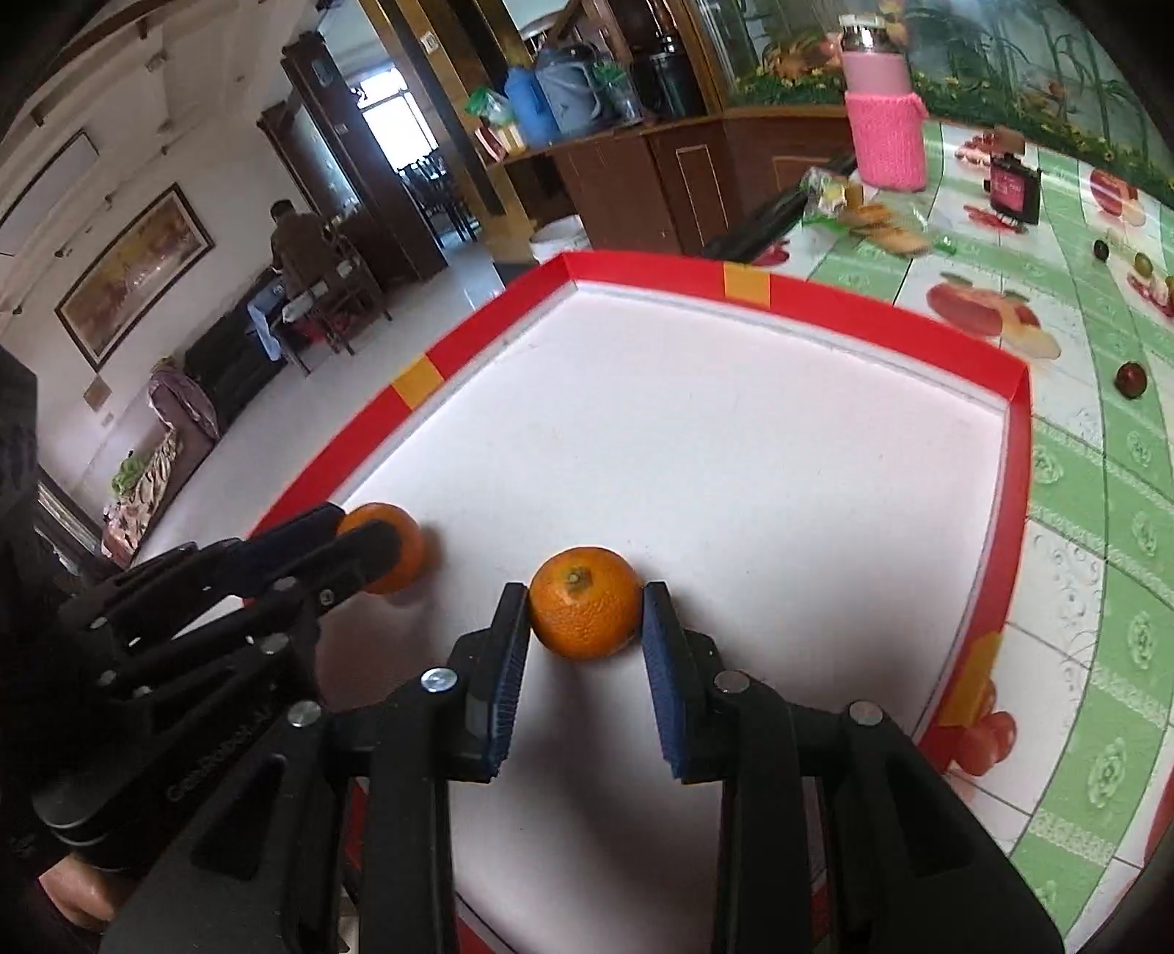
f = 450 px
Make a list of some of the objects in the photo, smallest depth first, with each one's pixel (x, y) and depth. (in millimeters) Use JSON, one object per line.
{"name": "plastic snack bag", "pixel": [897, 224], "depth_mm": 228}
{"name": "wooden cabinet", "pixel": [770, 153], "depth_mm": 961}
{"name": "wooden cabinet", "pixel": [695, 167], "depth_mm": 1102}
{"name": "wooden cabinet", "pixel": [613, 184], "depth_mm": 1253}
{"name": "white bucket", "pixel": [568, 233], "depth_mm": 1660}
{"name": "wooden chair", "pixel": [351, 288], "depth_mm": 2656}
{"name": "wooden cabinet", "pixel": [322, 158], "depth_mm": 2785}
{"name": "sofa", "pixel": [228, 361], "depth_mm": 3052}
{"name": "wooden chair", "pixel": [434, 163], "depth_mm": 3180}
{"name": "wooden chair", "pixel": [427, 186], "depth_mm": 3254}

